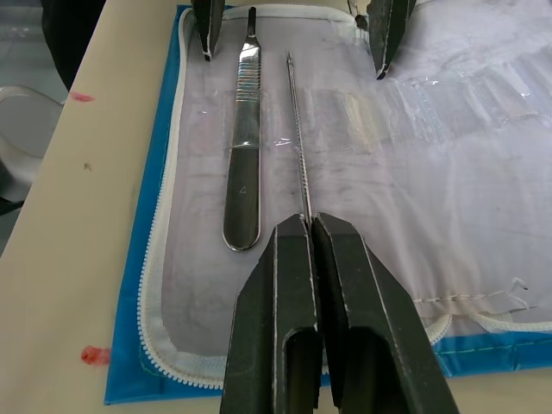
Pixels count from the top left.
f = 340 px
Q1. Tell me the distance from the camera to the point at (221, 56).
A1. 14.7 cm.

Q2. Does the point at (73, 329) sit beyond the 4 cm mark from the camera? (Y/N)
A2. Y.

Q3. Which is more close to camera, the point at (479, 180) or the point at (41, 329)?
A3. The point at (41, 329).

Q4. Could you check if the point at (114, 223) is closer to the camera than 5.1 cm? (Y/N)
A4. N.

